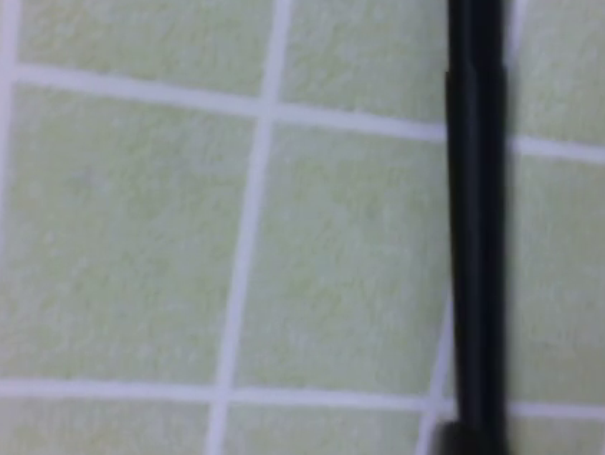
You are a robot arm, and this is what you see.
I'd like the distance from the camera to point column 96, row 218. 11.3 cm.
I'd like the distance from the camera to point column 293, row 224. 12.5 cm.
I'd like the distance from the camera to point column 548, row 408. 15.4 cm.
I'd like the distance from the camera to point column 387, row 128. 12.6 cm.
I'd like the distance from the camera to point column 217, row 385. 12.9 cm.
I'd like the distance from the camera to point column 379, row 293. 13.4 cm.
